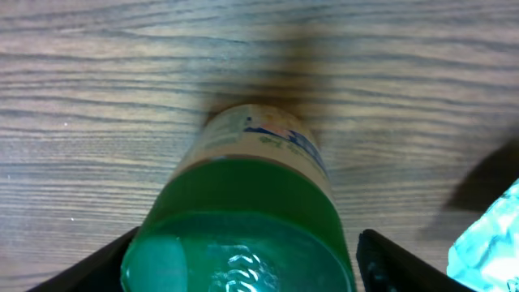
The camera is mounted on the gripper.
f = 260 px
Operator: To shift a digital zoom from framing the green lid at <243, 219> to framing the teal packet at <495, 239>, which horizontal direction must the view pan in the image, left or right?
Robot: right
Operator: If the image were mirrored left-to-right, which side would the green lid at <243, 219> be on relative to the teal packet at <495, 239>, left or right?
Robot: right
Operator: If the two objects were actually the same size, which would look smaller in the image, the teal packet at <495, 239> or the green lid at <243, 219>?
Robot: the teal packet
